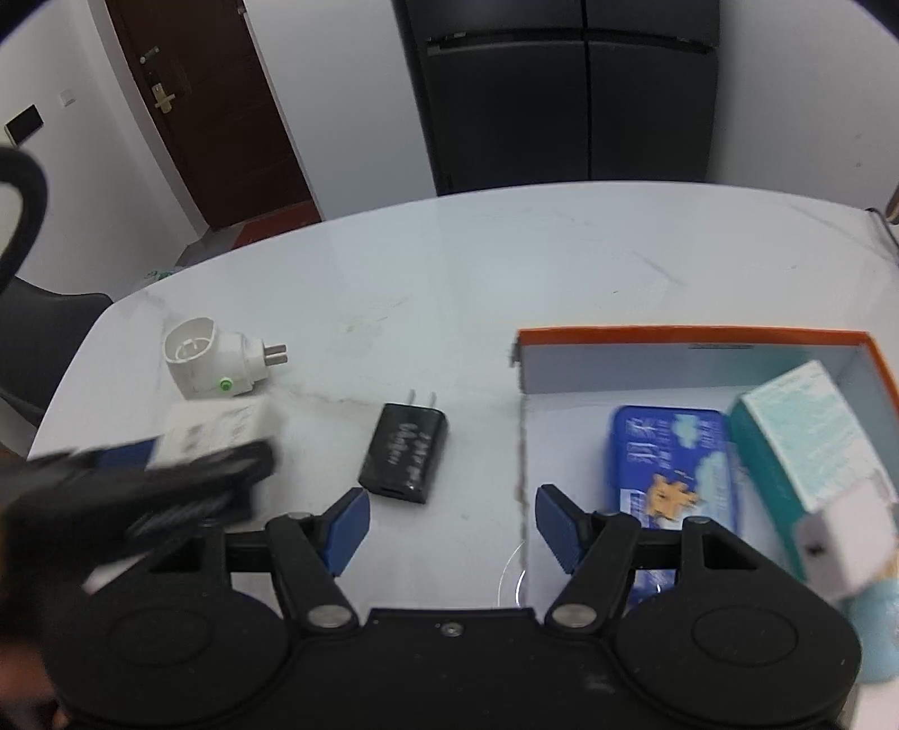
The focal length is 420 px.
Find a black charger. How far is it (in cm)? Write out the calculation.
Location: (405, 452)
Opposite edges: (390, 497), (418, 406)
Span in the image = sqrt((418 - 390)^2 + (497 - 406)^2) = 95 px
Real span: about 4.8 cm
Distance from the camera = focal length * real span / span in the image = 420 * 4.8 / 95 = 21.2 cm
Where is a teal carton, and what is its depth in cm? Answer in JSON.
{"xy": [809, 438], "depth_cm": 14.9}
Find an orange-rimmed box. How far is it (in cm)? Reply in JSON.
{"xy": [691, 336], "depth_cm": 18.3}
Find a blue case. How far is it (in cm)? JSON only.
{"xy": [671, 466], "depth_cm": 15.7}
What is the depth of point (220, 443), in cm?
17.3
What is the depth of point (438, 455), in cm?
21.2
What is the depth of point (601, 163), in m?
1.016
